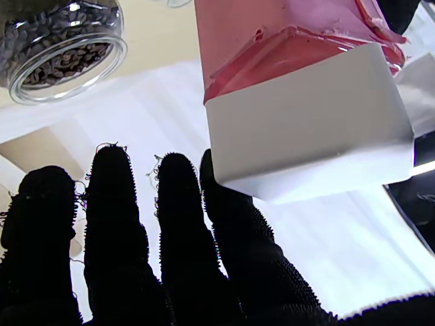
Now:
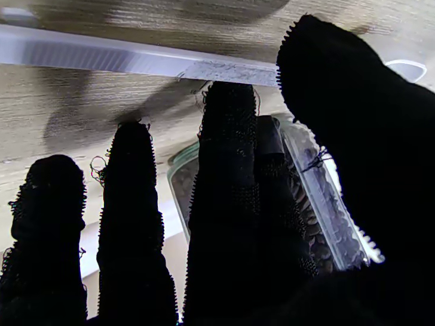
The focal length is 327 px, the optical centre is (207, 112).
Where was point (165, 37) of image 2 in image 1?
out of view
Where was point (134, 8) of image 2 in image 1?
out of view
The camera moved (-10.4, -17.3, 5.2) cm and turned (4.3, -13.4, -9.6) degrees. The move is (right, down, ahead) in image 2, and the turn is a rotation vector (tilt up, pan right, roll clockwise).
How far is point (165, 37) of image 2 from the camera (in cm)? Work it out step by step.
Same point in image 1: out of view, so can't triangulate
Depth ≈ 8.8 cm
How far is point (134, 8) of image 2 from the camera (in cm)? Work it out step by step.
Same point in image 1: out of view, so can't triangulate
Depth ≈ 7.3 cm
